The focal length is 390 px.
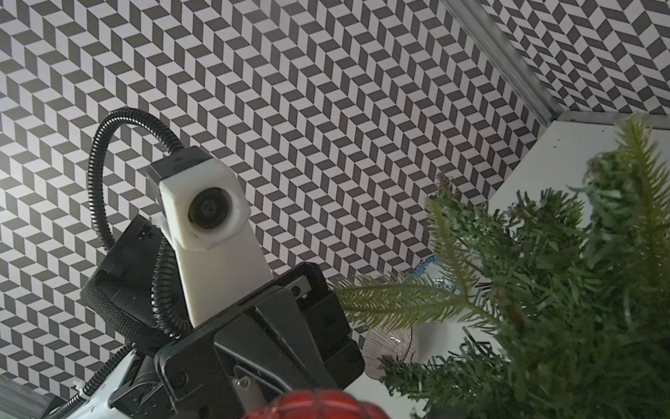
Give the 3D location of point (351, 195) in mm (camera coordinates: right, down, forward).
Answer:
(26, -26, 757)

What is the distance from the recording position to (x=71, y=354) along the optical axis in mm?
672

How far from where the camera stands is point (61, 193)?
1.916 feet

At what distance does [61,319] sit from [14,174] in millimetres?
258

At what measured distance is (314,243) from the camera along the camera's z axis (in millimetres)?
760

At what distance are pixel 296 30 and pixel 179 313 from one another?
1.808 feet

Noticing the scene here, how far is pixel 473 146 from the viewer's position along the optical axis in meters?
0.810

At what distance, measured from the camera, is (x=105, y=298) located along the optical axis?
0.233 m

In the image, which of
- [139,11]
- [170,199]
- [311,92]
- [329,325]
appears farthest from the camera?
[311,92]

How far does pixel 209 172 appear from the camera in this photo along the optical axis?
0.178m

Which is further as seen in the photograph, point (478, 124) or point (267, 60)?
point (478, 124)

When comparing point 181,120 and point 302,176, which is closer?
point 181,120

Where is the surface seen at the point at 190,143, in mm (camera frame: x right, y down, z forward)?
(-248, -105, 632)

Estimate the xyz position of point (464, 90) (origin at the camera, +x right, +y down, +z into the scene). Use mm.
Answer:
(234, -209, 769)

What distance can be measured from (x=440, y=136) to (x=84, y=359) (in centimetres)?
79.5

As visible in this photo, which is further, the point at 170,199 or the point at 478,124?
the point at 478,124

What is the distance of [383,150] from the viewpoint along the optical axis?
2.471ft

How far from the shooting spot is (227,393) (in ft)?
0.589

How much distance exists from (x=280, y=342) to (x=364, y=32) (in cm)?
60.5

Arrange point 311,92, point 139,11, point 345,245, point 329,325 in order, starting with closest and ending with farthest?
point 329,325 → point 139,11 → point 311,92 → point 345,245

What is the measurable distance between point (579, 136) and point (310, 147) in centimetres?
45.4

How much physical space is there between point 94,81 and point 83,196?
0.180 meters

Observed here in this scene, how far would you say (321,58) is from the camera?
2.181 feet
